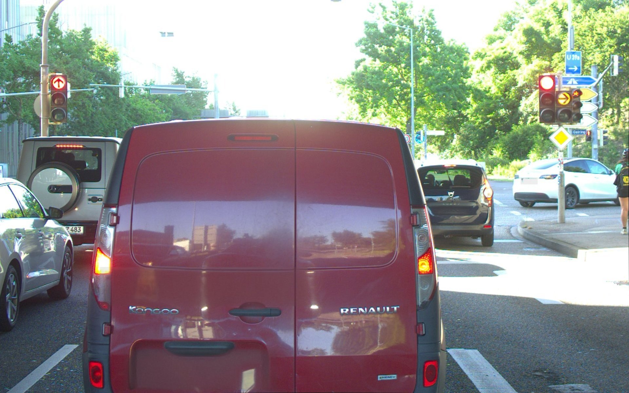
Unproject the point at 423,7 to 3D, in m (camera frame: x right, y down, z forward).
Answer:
(7.45, -12.31, 75.30)

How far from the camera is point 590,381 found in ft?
26.8

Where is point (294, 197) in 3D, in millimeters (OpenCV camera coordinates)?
(-83, 23, 5118)

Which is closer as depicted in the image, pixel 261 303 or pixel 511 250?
pixel 261 303

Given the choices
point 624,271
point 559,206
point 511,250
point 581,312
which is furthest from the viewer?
point 559,206

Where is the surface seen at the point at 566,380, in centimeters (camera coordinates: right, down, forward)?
(189, 139, 835)

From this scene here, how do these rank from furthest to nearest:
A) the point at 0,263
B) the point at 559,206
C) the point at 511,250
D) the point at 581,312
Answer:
1. the point at 559,206
2. the point at 511,250
3. the point at 581,312
4. the point at 0,263

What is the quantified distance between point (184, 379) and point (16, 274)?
5475 millimetres

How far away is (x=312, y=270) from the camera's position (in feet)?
16.6

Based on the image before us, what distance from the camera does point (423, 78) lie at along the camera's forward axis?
7893cm

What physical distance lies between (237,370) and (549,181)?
3094 cm

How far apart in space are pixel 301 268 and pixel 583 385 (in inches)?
150

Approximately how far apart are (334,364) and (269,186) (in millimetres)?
851

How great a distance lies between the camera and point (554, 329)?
10841 mm

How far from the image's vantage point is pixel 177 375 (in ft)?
16.5

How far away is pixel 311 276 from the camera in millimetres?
5026

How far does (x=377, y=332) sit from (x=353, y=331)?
11 cm

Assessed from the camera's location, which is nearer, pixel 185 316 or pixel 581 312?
pixel 185 316

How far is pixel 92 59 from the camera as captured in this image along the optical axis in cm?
7849

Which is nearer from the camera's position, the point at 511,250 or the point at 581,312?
the point at 581,312

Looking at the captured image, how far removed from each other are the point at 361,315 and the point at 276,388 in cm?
51

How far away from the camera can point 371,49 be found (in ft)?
242

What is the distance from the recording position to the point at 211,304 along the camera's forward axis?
5085 mm
